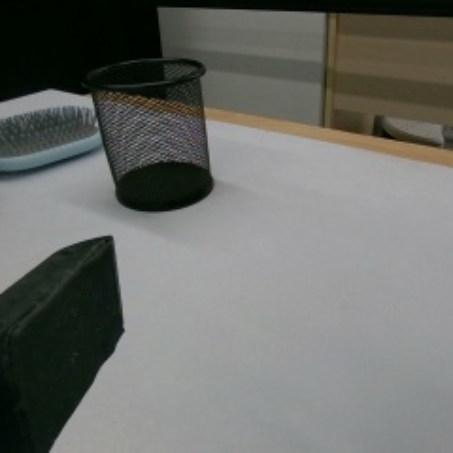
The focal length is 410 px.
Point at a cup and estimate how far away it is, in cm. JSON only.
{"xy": [146, 89], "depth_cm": 27.0}
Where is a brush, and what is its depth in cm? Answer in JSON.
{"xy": [33, 138], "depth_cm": 40.3}
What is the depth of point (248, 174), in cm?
37.5
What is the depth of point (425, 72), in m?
1.32
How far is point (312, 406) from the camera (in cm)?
17.6
